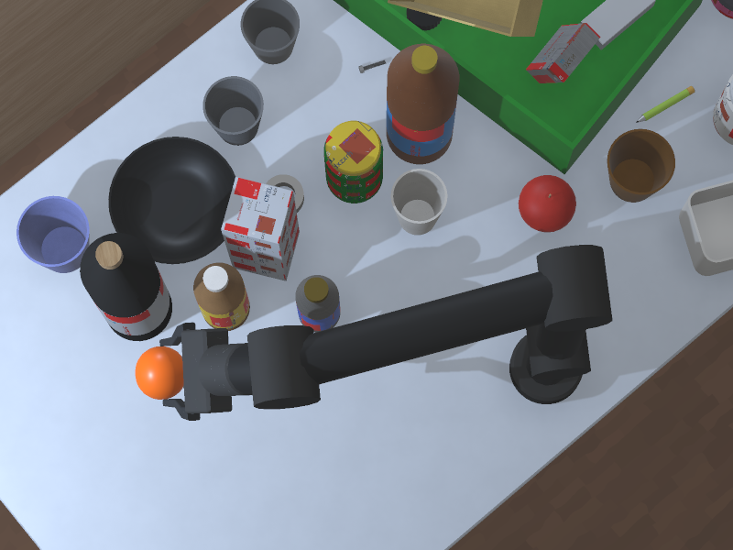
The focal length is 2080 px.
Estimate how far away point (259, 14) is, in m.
2.736
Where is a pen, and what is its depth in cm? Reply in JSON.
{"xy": [666, 104], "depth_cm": 274.8}
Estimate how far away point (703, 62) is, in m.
2.771
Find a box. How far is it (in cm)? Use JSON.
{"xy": [616, 17], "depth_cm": 275.8}
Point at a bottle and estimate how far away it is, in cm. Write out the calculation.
Pixel: (421, 103)
Endpoints: (387, 103), (456, 104)
Size in the image = √((456 - 387)² + (104 - 103)²) = 69 px
Actual size ≈ 8.5 cm
Distance = focal length × actual size / size in the image = 2080 × 8.5 / 69 = 256.2 cm
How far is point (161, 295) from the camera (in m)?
2.578
